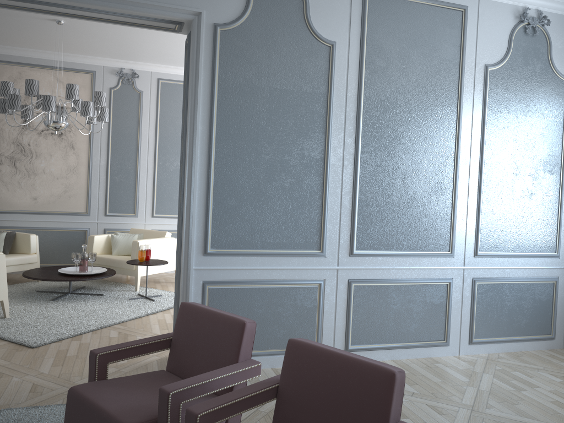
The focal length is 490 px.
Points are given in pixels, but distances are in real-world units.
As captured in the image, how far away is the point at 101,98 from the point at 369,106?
2.78 meters

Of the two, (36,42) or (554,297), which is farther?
(36,42)

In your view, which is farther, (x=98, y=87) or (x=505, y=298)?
(x=98, y=87)

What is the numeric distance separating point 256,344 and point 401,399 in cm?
176

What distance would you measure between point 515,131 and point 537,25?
845mm

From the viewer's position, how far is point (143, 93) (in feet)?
21.0

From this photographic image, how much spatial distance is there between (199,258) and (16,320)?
6.55 ft

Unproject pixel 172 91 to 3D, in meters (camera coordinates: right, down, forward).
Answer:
(-1.46, -1.48, 6.50)

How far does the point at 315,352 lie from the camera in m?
1.70

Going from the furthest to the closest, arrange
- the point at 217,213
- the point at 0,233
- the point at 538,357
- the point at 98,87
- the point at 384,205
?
the point at 98,87 → the point at 0,233 → the point at 538,357 → the point at 384,205 → the point at 217,213

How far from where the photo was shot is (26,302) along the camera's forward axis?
4578 mm

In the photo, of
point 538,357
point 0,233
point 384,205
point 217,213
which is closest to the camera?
point 217,213

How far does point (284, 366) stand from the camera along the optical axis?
176 centimetres

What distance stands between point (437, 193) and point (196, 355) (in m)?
2.20

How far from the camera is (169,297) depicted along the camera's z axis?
5.07 metres

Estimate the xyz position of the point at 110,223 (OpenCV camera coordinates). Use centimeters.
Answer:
(-222, 26, 632)

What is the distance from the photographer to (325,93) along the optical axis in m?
3.26

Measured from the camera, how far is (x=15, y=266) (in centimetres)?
527

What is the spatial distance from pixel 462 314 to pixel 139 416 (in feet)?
8.86

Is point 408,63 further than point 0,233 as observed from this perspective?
No

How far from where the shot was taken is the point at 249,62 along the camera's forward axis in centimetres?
310

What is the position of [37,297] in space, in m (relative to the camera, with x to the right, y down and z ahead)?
(-2.41, 0.93, 4.82)

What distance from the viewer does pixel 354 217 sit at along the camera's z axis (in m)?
3.34
